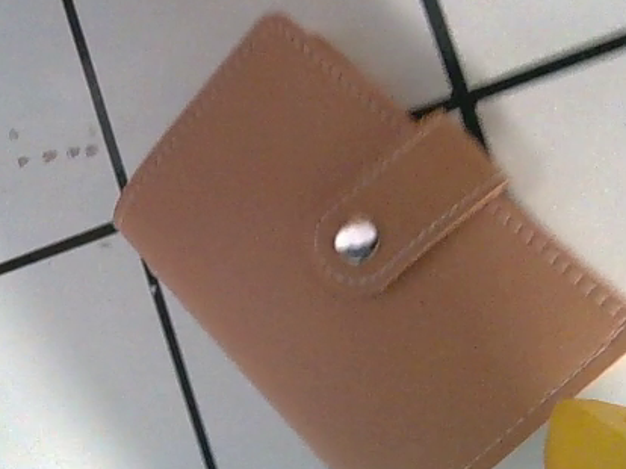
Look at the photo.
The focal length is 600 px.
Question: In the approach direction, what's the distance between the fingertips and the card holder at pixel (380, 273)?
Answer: 42 mm

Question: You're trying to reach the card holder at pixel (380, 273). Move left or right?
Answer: Right

